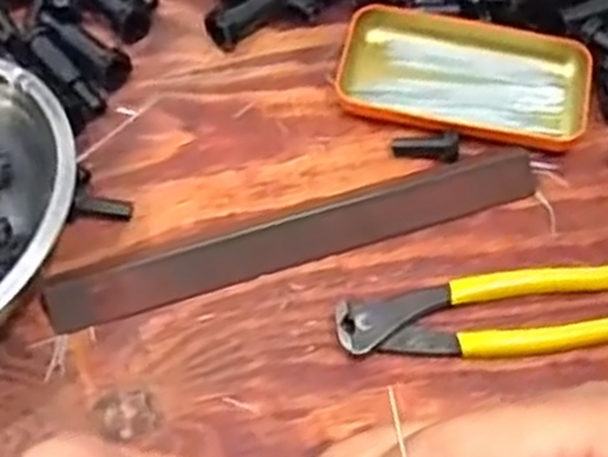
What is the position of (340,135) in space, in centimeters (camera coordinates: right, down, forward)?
(2.2, -5.4, 53.5)

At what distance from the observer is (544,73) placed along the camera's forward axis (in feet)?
1.82

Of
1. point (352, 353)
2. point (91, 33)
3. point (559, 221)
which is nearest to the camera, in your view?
point (352, 353)

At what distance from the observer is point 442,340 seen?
18.32 inches

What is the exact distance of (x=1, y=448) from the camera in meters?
0.44

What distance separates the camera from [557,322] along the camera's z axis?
47.0cm

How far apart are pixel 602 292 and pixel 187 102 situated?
0.26 metres

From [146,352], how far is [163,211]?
82mm

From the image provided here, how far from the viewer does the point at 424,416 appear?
0.46 m

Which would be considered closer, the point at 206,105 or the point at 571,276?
the point at 571,276

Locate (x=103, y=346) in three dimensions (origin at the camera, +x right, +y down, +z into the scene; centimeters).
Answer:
(-10.1, 6.0, 47.2)

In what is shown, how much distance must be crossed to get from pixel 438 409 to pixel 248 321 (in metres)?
0.11

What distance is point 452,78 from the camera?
0.56 meters

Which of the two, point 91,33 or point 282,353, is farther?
point 91,33

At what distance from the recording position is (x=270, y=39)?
58.1cm

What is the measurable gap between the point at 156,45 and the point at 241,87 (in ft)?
0.21

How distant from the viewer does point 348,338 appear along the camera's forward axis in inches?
18.11

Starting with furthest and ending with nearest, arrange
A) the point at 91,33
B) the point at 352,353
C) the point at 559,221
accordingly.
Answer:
the point at 91,33 > the point at 559,221 > the point at 352,353

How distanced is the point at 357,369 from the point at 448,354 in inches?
1.82

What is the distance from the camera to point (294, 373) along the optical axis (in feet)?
1.52

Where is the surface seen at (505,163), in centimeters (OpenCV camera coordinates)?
(11.1, -3.6, 50.1)

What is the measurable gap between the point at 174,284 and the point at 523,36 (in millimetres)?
260
